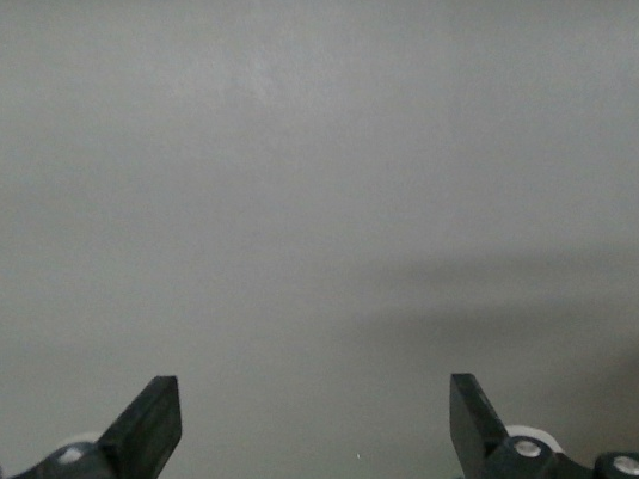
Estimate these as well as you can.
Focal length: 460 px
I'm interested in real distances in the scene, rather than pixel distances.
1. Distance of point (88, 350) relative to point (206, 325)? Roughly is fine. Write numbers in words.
sixteen centimetres
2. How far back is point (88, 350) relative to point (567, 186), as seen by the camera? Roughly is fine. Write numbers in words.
ten centimetres
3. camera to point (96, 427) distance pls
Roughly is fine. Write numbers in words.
sixty-four centimetres
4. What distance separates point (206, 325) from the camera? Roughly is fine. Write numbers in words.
sixty centimetres
